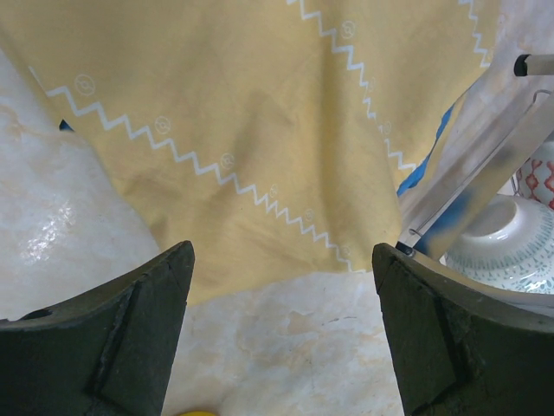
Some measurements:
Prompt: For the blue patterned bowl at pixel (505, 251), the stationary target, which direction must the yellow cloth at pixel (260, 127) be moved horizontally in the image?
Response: Right

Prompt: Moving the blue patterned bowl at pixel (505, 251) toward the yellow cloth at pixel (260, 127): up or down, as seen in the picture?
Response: Up

